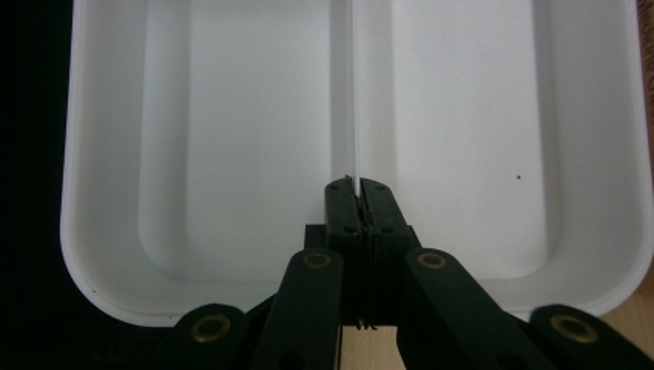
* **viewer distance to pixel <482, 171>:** 0.183 m.
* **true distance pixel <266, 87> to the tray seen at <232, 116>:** 0.025 m.
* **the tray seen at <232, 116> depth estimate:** 0.189 m.
